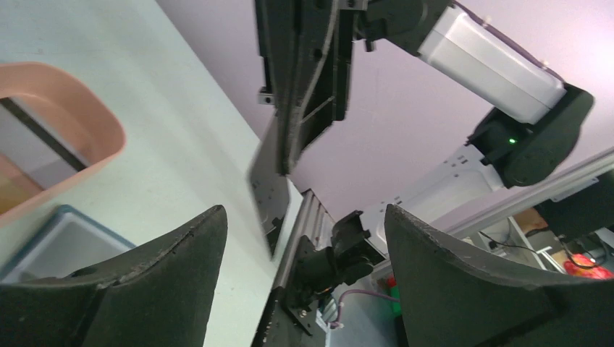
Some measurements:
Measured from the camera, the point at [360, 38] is 30.1 cm away.
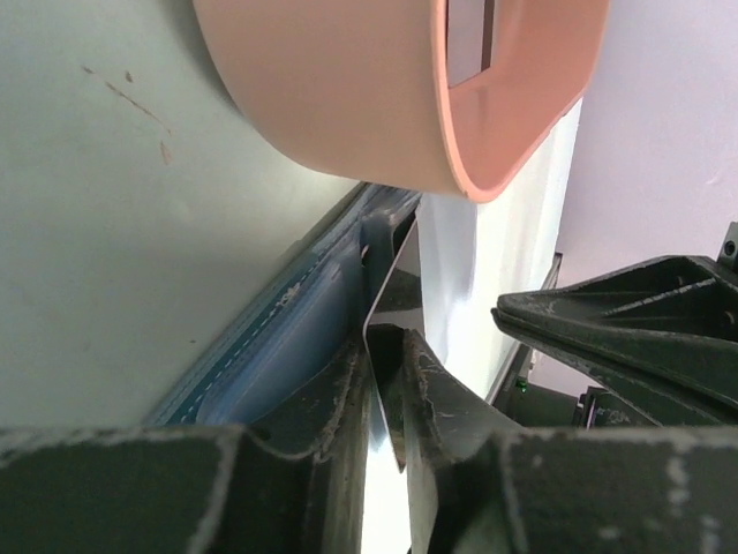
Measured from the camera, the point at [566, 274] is 72.1 cm away.
